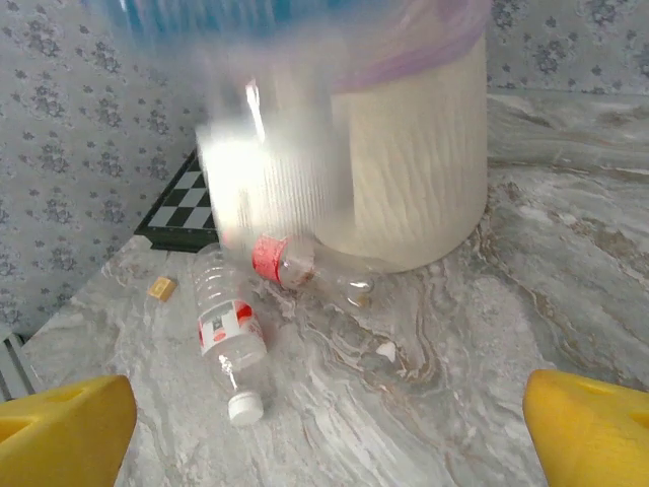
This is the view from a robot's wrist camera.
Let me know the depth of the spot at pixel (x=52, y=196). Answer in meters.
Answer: Its depth is about 0.641 m.
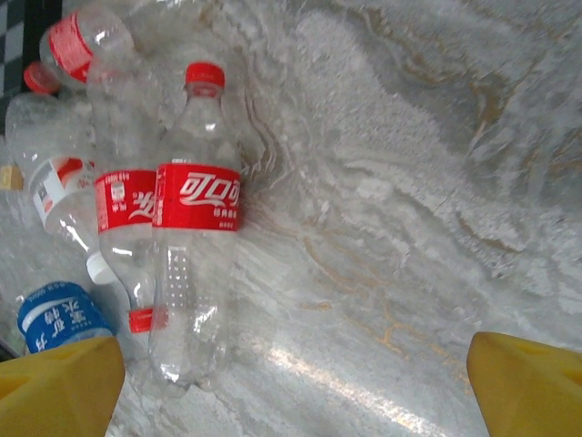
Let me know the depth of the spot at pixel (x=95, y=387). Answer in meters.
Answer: Its depth is about 0.082 m.
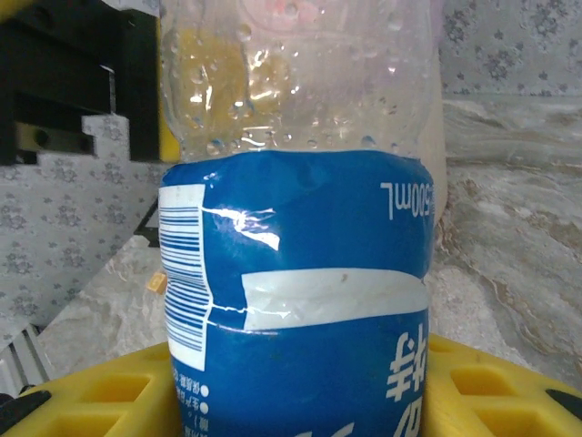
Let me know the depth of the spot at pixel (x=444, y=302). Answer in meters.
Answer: Its depth is about 0.377 m.
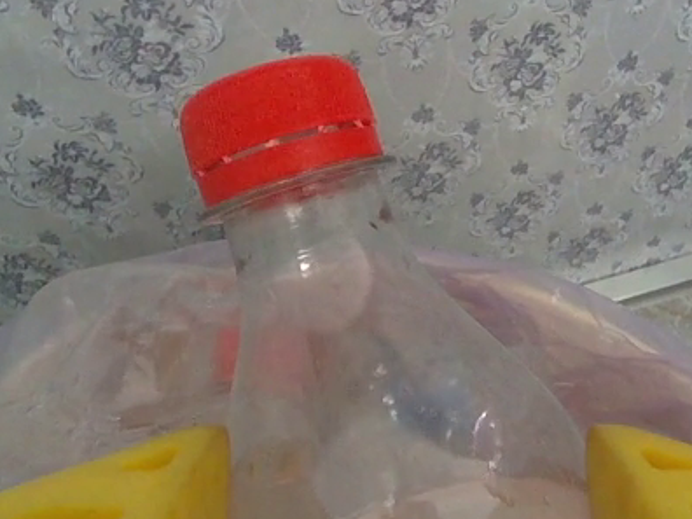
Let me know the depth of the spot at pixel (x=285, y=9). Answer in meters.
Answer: Its depth is about 0.286 m.
